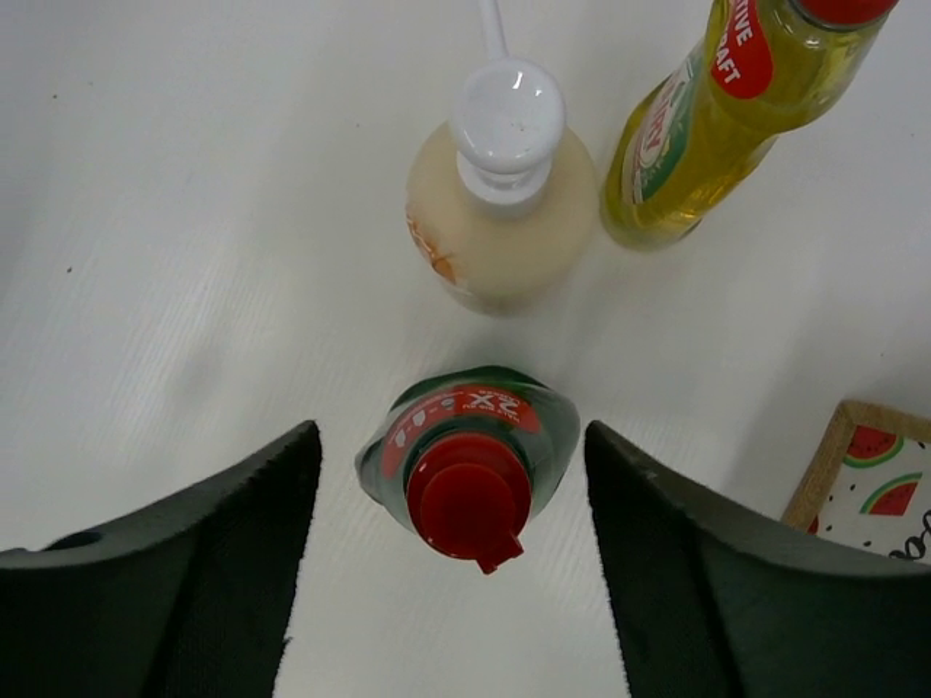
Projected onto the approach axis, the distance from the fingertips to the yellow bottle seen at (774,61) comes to 8.8 centimeters.
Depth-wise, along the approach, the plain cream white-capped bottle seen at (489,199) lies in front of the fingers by 7.2 centimeters.
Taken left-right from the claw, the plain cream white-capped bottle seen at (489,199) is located 1.2 centimeters right.
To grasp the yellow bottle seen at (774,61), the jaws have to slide right.
